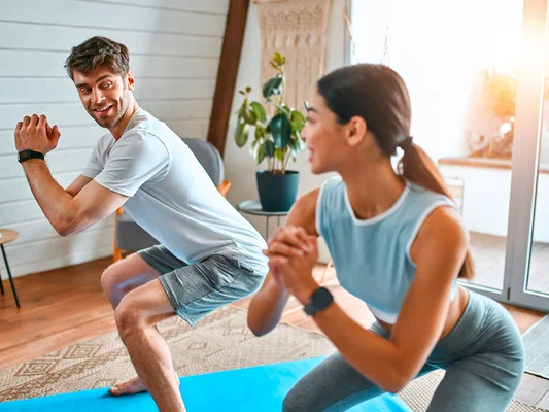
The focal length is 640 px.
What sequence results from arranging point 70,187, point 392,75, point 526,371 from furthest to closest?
point 526,371
point 70,187
point 392,75

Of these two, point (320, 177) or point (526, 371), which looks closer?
point (526, 371)

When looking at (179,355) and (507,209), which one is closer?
(179,355)

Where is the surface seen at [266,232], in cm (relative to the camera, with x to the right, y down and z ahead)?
(-5, 17, 426)

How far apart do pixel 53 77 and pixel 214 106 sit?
1.29 meters

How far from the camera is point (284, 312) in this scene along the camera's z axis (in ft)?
10.6

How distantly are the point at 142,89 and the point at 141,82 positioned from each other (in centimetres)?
4

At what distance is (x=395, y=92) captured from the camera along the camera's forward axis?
126cm

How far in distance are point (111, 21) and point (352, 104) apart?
2.70 meters

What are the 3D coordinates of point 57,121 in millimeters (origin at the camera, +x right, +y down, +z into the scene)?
(-1225, -479, 3601)

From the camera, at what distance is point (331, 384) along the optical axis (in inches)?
59.0

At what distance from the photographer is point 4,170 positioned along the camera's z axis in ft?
11.5

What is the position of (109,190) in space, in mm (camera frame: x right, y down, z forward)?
(-473, -46, 1836)

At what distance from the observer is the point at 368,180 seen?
1319 mm

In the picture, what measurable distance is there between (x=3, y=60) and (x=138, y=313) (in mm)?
1955

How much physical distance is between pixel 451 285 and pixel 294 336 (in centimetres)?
179

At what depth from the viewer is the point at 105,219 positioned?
13.6 ft

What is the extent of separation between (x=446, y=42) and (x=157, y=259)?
2.49 m

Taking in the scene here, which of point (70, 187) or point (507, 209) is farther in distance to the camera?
point (507, 209)

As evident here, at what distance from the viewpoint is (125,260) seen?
2163mm

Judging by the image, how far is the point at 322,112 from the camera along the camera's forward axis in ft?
4.26

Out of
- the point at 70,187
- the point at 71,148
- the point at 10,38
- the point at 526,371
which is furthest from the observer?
the point at 71,148

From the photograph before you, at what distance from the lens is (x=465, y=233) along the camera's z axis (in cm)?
124
